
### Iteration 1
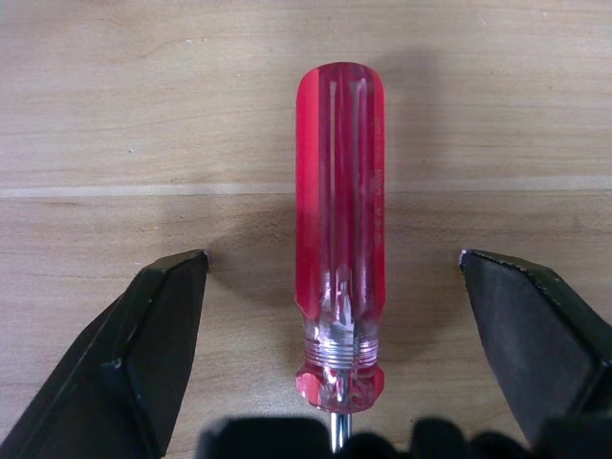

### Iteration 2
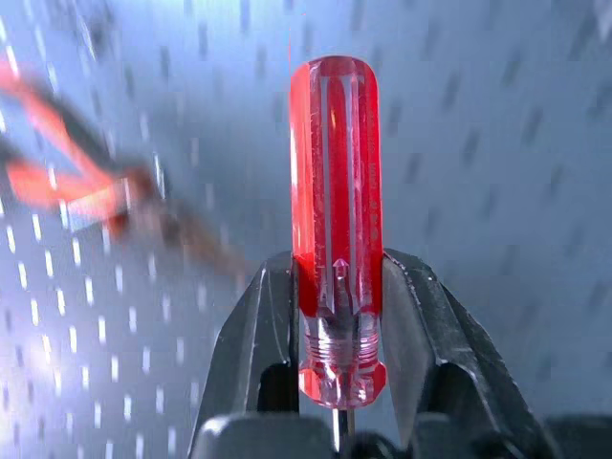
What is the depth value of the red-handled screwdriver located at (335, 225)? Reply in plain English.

Depth: 9.2cm.

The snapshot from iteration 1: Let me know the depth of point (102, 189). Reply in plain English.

The depth is 11.0cm.

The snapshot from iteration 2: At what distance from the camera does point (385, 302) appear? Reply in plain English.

I'd say 9.6cm.

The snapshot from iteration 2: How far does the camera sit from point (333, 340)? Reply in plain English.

Somewhere near 9.6cm.

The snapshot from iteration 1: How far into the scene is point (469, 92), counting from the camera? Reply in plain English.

Its depth is about 11.0cm.

